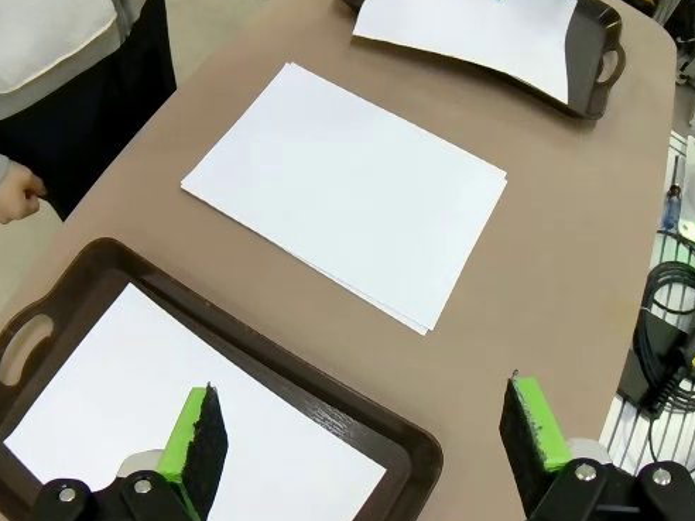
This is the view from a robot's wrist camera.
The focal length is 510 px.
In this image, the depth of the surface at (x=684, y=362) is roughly 60.3 cm.
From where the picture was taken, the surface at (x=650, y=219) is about 56.8 cm away.
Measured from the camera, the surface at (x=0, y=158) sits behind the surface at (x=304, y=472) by 9.3 cm.
